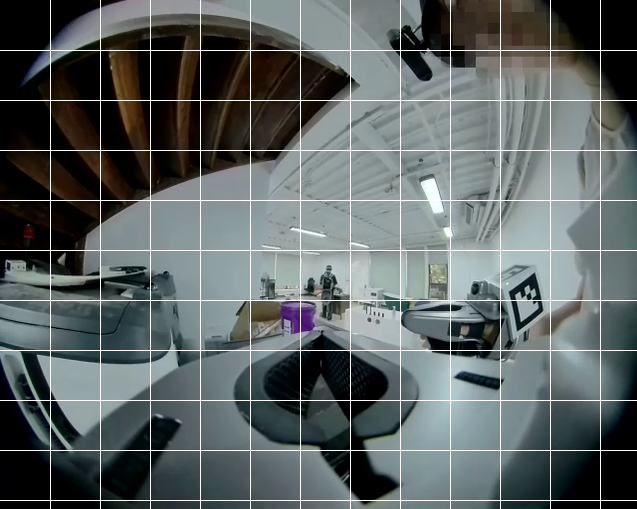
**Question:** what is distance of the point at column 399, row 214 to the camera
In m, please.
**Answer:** Close to 3.22 m.

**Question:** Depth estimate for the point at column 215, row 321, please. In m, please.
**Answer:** Roughly 1.23 m.

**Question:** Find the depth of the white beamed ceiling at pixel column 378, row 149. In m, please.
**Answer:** 1.28 m from the camera.

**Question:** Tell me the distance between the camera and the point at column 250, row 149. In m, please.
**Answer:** Approximately 1.29 m.

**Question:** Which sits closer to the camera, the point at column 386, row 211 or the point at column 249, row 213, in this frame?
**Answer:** The point at column 249, row 213, I think.

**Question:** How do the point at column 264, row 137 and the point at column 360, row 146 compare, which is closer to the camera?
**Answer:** Pretty sure it's the point at column 264, row 137.

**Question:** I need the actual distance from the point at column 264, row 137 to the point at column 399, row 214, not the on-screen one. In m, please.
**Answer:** ~3.20 m

